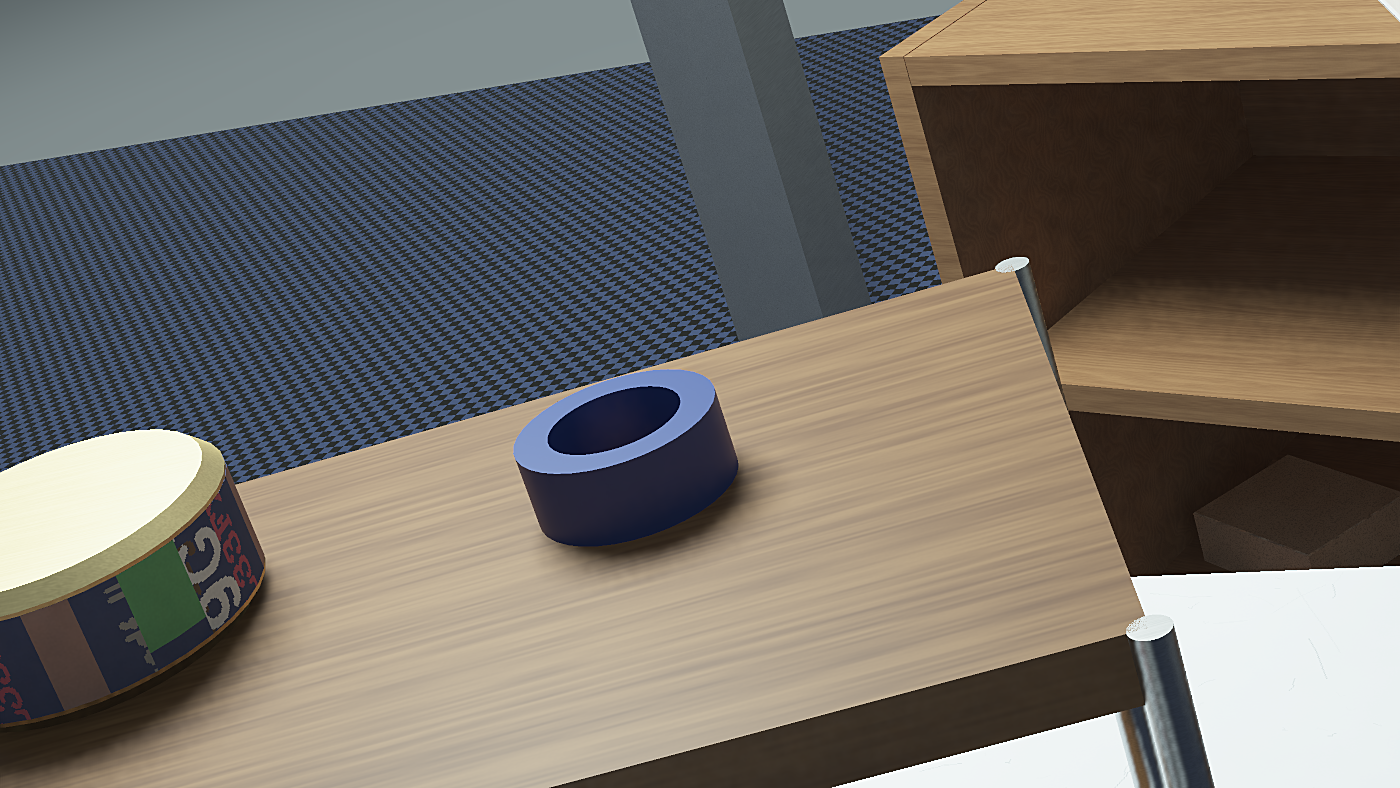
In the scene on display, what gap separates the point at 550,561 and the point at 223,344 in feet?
13.028

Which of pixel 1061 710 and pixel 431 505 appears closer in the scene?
pixel 1061 710

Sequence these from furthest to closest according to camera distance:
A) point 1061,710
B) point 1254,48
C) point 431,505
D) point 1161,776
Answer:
point 1254,48, point 1161,776, point 431,505, point 1061,710

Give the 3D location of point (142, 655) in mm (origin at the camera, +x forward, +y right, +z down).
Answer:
(541, -124, 58)

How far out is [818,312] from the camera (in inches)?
126.31

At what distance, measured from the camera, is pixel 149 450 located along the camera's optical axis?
58.2 centimetres

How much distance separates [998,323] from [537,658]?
153 mm

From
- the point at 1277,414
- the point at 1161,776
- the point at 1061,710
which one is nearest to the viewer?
the point at 1061,710

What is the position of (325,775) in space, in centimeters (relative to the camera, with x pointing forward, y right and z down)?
(49.0, -7.5, 7.7)

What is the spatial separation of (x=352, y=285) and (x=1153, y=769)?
3922 mm

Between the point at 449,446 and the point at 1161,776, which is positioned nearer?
the point at 449,446

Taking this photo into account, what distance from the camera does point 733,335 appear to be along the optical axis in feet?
12.323

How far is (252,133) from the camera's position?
5725 millimetres

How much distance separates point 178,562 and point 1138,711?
0.896 ft

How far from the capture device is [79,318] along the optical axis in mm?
4825

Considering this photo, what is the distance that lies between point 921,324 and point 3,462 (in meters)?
3.823

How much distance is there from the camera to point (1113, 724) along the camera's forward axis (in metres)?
0.859

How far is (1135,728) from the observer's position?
672 mm

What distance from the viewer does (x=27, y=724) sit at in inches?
21.34

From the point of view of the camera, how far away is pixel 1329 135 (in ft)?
5.082

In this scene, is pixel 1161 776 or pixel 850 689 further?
pixel 1161 776

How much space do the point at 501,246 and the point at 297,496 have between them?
3.858 metres

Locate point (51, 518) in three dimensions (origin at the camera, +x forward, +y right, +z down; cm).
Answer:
(56.2, -14.9, 2.9)
